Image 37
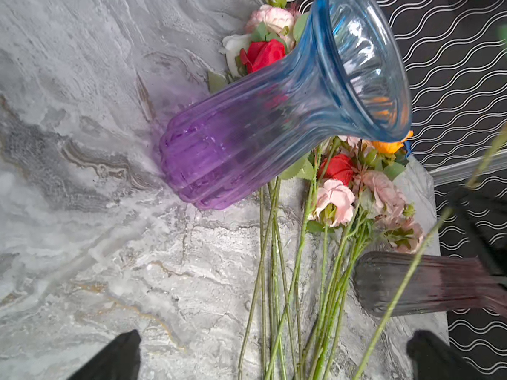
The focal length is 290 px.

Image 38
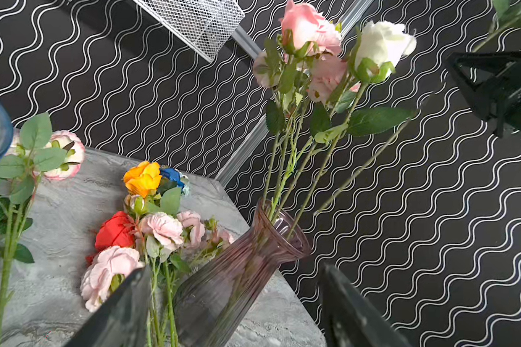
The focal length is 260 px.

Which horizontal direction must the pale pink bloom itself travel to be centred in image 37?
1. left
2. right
1.
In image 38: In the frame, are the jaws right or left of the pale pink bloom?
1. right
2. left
1.
